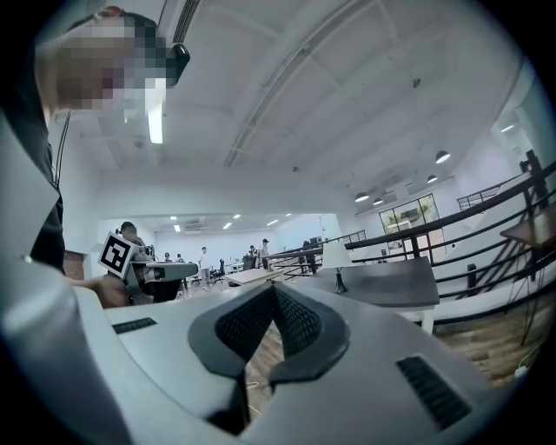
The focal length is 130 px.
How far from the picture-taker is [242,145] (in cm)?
258.6

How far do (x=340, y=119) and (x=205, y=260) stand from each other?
21.641 feet

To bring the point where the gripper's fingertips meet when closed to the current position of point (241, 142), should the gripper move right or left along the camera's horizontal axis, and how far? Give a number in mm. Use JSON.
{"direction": "left", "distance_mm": 764}

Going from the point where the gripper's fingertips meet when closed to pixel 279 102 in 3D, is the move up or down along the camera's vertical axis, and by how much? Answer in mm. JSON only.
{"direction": "up", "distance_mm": 2315}

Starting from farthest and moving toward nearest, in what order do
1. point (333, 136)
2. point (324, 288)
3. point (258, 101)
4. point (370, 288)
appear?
1. point (333, 136)
2. point (258, 101)
3. point (324, 288)
4. point (370, 288)

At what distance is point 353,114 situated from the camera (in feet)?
7.647

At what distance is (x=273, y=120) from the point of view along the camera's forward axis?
7.827ft

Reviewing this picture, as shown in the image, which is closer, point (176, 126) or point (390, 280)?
point (390, 280)

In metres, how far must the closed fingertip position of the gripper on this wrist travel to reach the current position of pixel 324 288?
1.065

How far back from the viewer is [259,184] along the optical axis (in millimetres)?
3600

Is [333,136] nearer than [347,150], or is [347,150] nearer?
[333,136]

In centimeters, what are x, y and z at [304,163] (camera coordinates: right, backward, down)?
(86.6, -407.4, -189.6)

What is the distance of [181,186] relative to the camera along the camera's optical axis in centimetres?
247.1

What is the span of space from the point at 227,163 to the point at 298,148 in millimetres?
1975

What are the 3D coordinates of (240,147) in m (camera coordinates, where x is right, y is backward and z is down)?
(-0.843, -2.629, -1.644)

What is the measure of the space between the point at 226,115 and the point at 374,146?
14.603 ft

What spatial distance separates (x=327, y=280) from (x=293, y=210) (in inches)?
122.00

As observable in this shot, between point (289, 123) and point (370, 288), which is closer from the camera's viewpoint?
point (370, 288)

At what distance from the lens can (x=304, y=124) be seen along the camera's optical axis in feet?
8.551

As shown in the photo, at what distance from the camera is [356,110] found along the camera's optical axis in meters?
2.221

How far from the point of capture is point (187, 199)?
8.157 ft

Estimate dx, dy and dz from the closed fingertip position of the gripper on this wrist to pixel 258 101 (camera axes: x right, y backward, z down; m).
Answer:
(-0.323, -1.621, -2.062)

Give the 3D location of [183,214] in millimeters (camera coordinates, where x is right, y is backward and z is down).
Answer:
(-1975, -2397, -148)

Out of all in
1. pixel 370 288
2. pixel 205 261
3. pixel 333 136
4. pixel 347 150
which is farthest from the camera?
pixel 205 261

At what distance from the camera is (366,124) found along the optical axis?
261.7 centimetres

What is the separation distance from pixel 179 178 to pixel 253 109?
2.149m

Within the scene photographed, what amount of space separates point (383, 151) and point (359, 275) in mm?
5016
